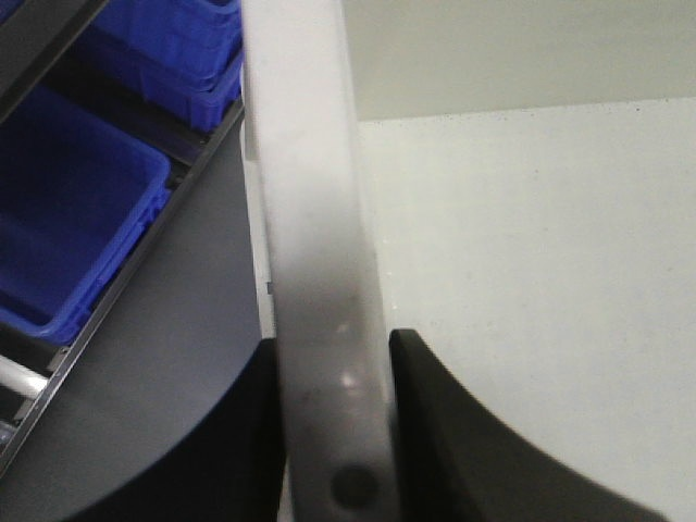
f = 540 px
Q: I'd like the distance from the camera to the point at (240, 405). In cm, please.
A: 7.3
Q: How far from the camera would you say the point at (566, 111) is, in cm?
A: 33.2
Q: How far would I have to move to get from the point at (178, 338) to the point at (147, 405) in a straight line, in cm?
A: 13.4
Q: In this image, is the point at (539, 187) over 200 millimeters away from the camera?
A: yep
